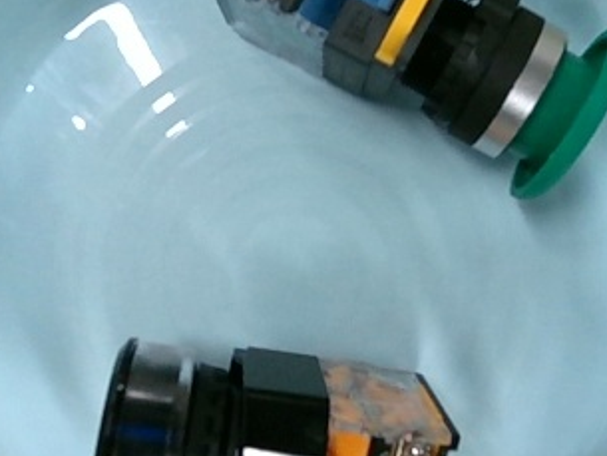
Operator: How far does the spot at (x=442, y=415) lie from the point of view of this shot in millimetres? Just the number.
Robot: 154
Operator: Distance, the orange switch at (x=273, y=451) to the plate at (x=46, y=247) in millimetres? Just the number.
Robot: 78
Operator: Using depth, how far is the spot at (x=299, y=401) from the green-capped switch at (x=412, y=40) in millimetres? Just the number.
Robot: 70
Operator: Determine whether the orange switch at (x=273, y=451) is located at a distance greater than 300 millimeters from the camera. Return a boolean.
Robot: false
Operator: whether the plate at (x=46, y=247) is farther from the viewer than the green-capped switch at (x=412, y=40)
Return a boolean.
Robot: true
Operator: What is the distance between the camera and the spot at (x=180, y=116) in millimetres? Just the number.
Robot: 180
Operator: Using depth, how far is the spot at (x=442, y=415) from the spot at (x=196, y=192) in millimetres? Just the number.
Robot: 75
